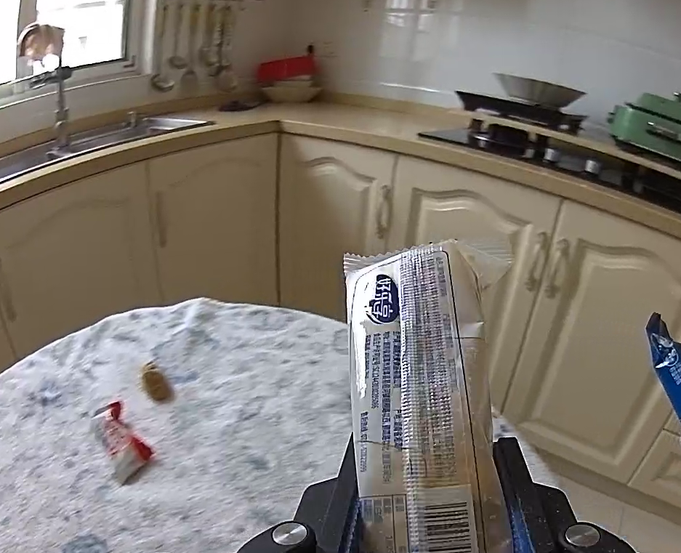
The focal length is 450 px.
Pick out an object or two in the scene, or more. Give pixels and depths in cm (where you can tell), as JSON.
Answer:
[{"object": "green pot", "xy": [663, 128], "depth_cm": 74.5}, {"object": "sink", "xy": [67, 153]}, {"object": "stove", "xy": [546, 131], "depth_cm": 93.1}, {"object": "round table", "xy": [30, 524]}, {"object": "small brown scrap", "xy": [156, 384], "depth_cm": 36.4}, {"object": "clear snack packet", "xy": [419, 408]}]

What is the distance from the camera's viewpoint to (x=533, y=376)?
1035 millimetres

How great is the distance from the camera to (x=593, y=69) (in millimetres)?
1177

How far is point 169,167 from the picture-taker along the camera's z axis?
1.020 meters

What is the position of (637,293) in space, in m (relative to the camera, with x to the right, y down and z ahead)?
(0.609, 0.022, 0.812)

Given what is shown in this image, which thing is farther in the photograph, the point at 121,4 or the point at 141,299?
the point at 121,4

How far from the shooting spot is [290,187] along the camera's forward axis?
4.260 feet

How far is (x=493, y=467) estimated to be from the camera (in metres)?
0.090

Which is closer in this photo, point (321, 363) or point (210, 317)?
point (321, 363)

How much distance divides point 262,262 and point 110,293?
51.5 centimetres

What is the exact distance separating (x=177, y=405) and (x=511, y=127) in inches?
41.22

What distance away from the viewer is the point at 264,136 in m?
1.230

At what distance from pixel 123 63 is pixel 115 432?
151.1cm

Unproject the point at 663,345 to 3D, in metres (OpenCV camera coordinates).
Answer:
(0.156, 0.030, 0.183)

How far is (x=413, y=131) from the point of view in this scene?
1160mm

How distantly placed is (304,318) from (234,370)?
10.5 centimetres

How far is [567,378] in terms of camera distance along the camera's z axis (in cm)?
97.7

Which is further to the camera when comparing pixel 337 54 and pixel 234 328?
pixel 337 54
